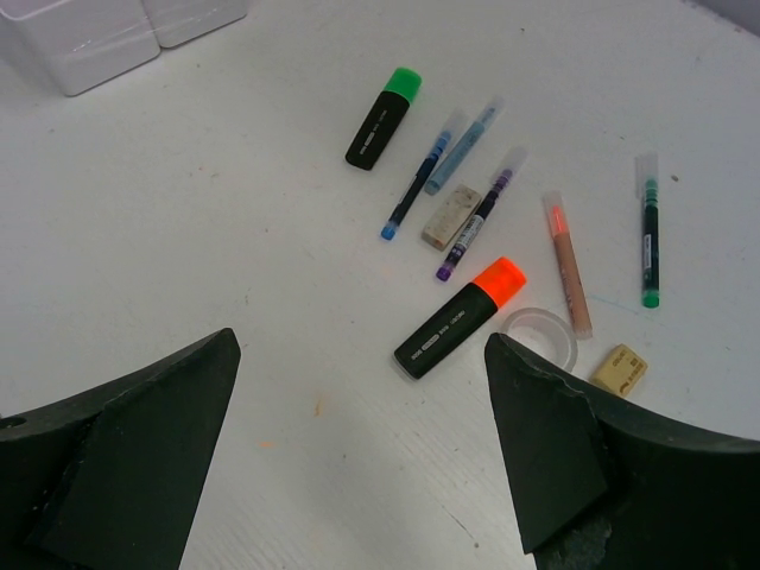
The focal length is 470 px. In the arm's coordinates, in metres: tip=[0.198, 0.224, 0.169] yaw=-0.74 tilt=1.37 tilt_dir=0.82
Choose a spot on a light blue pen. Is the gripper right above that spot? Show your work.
Light blue pen: pixel (479, 127)
Spot straight below the gripper: (360, 434)
Offset right in the picture ≈ 0.092 m
Offset up in the picture ≈ 0.248 m
Picture right, in the arm's axes = (cos(yaw), sin(yaw)) = (cos(-0.74), sin(-0.74)) = (0.738, -0.674)
Picture up, in the arm's axes = (-sin(yaw), cos(yaw)) = (0.674, 0.738)
Move = offset right × picture right + offset up × picture up = 0.092 × (0.738, -0.674) + 0.248 × (0.674, 0.738) = (0.235, 0.121) m
Target = tip + move = (0.198, 0.224) + (0.235, 0.121) = (0.433, 0.345) m
Length of the move = √(0.235² + 0.121²) = 0.264 m
Lined up (within 0.02 m)? 0.264 ≥ 0.02, so no
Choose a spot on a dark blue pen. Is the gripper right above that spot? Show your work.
Dark blue pen: pixel (453, 130)
Spot straight below the gripper: (360, 434)
Offset right in the picture ≈ 0.071 m
Offset up in the picture ≈ 0.249 m
Picture right, in the arm's axes = (cos(yaw), sin(yaw)) = (cos(-0.74), sin(-0.74)) = (0.738, -0.674)
Picture up, in the arm's axes = (-sin(yaw), cos(yaw)) = (0.674, 0.738)
Move = offset right × picture right + offset up × picture up = 0.071 × (0.738, -0.674) + 0.249 × (0.674, 0.738) = (0.220, 0.136) m
Target = tip + move = (0.198, 0.224) + (0.220, 0.136) = (0.418, 0.360) m
Length of the move = √(0.220² + 0.136²) = 0.259 m
Lined up (within 0.02 m)? 0.259 ≥ 0.02, so no
